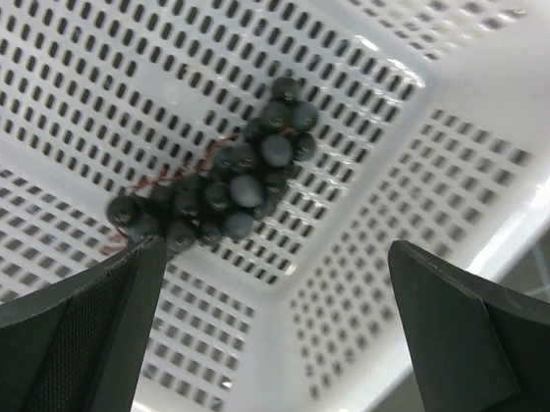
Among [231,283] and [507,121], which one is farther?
[231,283]

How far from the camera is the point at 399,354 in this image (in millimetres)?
177

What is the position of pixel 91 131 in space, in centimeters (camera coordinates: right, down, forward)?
(-12.3, -5.0, 25.9)

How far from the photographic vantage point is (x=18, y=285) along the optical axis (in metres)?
0.214

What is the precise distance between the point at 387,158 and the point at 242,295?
0.142m

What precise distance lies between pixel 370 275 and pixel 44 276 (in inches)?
7.32

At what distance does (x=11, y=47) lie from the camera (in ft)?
0.804

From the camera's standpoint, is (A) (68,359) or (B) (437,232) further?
(B) (437,232)

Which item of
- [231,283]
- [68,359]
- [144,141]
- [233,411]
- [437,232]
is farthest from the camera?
[231,283]

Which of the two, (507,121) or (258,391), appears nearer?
(507,121)

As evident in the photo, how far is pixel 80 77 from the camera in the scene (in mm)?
247

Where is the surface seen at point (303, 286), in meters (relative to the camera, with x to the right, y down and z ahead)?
(0.020, 0.056, 0.268)

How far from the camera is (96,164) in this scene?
267 mm

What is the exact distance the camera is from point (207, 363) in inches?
9.21

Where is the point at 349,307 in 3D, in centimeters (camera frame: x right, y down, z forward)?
(4.2, 5.7, 21.6)

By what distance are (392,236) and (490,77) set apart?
9.1cm

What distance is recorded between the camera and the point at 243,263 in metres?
0.285

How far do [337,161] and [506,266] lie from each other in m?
0.123

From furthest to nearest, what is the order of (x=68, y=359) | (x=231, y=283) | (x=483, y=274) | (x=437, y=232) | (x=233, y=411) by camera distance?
(x=231, y=283)
(x=233, y=411)
(x=437, y=232)
(x=483, y=274)
(x=68, y=359)

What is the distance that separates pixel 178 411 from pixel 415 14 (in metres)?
0.233

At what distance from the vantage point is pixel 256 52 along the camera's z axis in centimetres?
23.1

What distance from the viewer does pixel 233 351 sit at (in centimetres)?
24.7

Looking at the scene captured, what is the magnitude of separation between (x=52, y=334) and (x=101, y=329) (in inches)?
0.84
